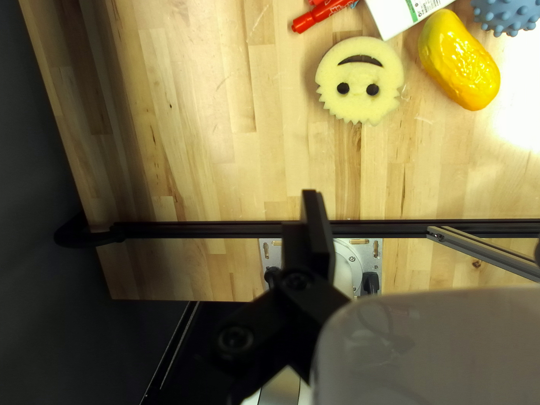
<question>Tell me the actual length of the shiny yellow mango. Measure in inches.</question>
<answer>4</answer>
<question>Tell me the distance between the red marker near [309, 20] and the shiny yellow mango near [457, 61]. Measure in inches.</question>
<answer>7</answer>
